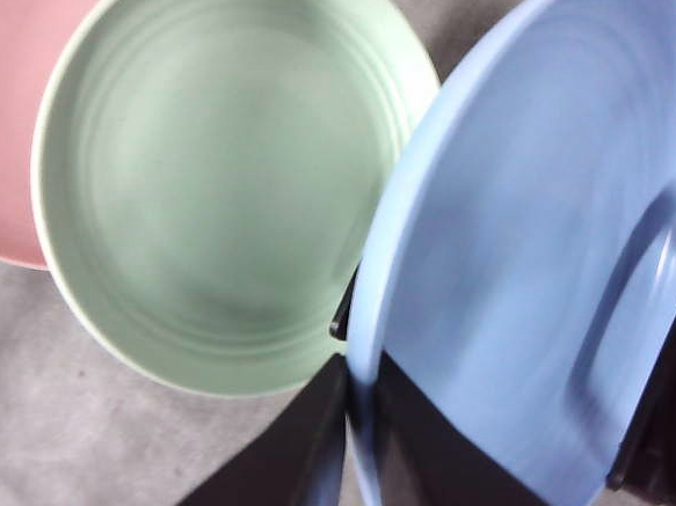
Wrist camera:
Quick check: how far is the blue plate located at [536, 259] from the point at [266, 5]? About 0.157 meters
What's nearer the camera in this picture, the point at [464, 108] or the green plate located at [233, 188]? The point at [464, 108]
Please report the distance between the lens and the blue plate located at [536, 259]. About 0.186 meters
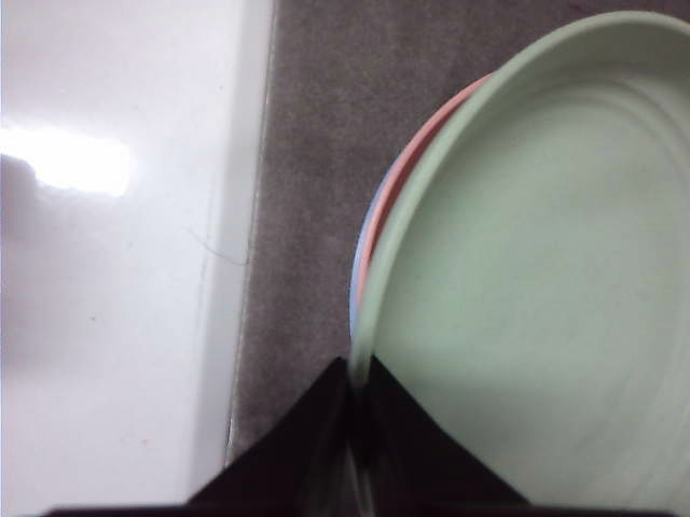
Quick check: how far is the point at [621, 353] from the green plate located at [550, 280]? About 0.052 meters
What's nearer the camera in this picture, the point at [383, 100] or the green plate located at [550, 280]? The green plate located at [550, 280]
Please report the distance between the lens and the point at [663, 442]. About 0.189 meters
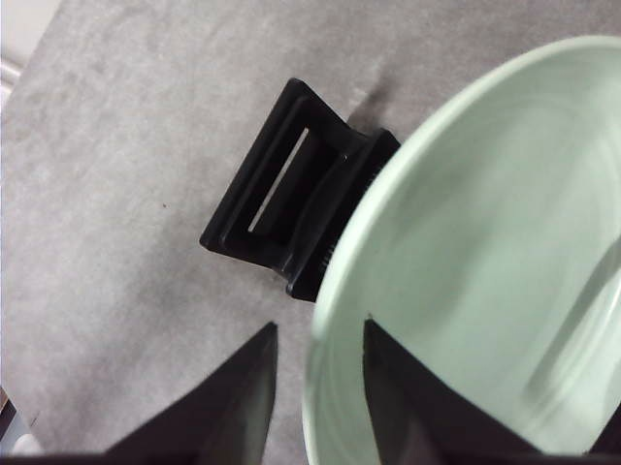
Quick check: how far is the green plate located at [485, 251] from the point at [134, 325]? About 0.322 meters
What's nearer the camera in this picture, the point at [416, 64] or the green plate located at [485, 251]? The green plate located at [485, 251]
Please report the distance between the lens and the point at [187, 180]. About 0.396 meters
